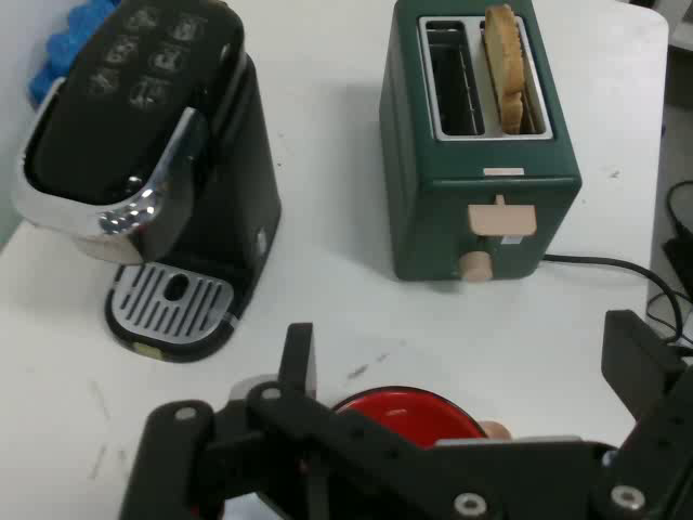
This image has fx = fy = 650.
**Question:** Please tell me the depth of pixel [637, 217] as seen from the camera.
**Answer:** It's about 26 inches away.

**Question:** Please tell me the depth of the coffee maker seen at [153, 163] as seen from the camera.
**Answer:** It's about 15 inches away.

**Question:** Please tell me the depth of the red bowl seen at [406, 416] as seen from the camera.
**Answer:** It's about 20 inches away.

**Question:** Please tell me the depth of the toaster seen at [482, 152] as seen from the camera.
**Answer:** It's about 20 inches away.

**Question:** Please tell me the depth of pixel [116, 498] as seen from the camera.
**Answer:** It's about 20 inches away.

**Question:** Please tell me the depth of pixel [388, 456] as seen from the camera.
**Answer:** It's about 4 inches away.

